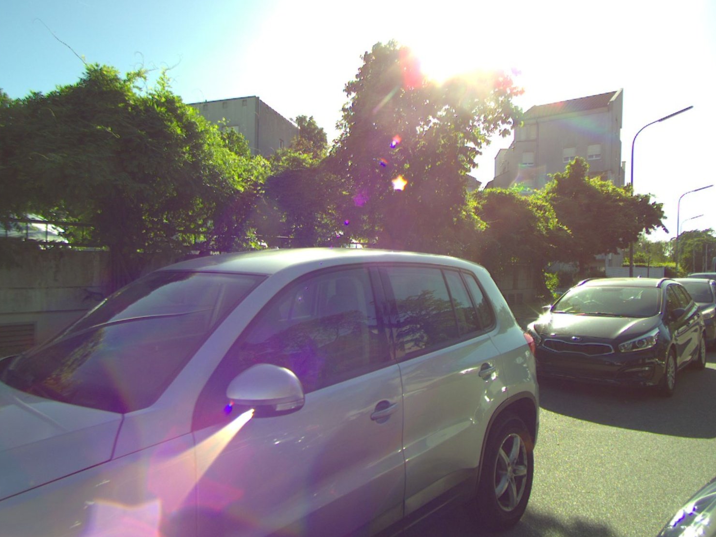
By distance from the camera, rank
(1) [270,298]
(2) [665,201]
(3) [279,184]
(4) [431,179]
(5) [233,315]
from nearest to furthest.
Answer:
(1) [270,298] → (5) [233,315] → (3) [279,184] → (4) [431,179] → (2) [665,201]

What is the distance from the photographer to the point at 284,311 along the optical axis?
2.99 metres

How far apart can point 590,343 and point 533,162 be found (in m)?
47.8

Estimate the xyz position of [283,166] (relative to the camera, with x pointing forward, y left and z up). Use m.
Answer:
(11.84, 1.88, 2.45)

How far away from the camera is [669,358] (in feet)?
20.4

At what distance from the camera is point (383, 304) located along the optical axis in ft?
14.0

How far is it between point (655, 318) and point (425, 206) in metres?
6.80

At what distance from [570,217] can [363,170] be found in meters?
14.1

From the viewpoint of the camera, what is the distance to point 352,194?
13.4m

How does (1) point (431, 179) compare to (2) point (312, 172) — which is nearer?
(2) point (312, 172)

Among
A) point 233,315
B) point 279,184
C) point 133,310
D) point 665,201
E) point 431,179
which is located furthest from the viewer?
point 665,201

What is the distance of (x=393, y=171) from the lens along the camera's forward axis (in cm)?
1280

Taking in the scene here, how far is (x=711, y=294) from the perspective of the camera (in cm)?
1115

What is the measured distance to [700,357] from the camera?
27.4 ft

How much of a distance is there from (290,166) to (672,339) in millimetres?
8020

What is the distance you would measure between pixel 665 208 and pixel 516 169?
3029cm

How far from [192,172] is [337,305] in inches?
214

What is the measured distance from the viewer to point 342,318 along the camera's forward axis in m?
3.81

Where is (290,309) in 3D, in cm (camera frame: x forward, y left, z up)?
(294, 42, -25)

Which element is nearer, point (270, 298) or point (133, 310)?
point (133, 310)

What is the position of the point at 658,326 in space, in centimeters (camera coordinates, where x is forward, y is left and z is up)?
(640, -373, -70)

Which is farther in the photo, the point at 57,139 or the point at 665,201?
the point at 665,201

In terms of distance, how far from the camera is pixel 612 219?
71.6 ft
